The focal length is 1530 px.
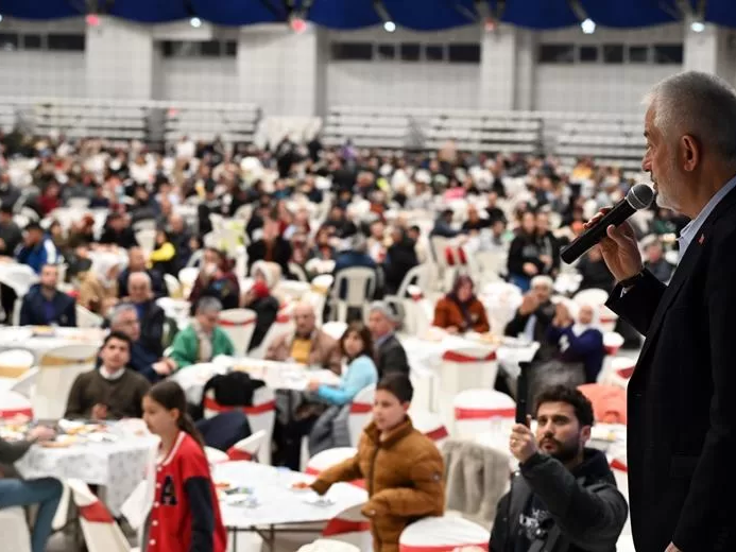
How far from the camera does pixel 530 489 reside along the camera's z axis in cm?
431

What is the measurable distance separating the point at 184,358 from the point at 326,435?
180 cm

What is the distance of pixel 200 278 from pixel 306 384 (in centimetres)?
330

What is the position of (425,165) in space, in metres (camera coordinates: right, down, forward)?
(1.05, -2.04, 28.15)

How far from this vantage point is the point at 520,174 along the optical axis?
90.2 feet

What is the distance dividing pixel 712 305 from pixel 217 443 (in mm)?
6228

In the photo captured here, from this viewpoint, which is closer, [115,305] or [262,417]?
[262,417]

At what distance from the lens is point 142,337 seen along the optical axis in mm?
10339

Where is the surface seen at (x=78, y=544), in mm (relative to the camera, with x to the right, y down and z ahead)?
(-1472, 1361, 7792)

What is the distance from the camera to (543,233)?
15292mm

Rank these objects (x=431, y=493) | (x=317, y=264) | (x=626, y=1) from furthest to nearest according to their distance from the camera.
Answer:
1. (x=626, y=1)
2. (x=317, y=264)
3. (x=431, y=493)

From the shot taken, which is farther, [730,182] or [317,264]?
[317,264]

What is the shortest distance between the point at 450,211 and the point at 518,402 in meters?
15.3

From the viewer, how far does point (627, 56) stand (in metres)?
33.9

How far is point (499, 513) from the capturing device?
4.39m

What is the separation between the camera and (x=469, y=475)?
7.67 meters

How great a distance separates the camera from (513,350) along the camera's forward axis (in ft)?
36.4

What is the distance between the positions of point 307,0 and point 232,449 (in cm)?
2728

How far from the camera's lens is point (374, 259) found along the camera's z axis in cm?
1534

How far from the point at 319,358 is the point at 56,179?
44.5 feet

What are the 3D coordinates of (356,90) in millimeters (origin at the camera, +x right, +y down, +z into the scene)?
(-274, -4356, 36034)

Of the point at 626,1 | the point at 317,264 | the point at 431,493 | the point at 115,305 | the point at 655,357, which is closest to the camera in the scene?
the point at 655,357

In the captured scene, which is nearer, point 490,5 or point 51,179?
point 51,179
